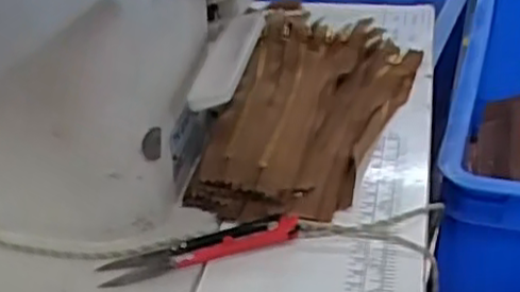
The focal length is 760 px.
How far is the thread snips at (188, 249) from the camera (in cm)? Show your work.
Endpoints: (99, 285), (299, 229)
Real size ≈ 10.9 cm
Apparent size = √((299 - 99)² + (285 - 229)²) = 208 px
Depth = focal length × real size / apparent size = 760 × 10.9 / 208 = 39.8 cm
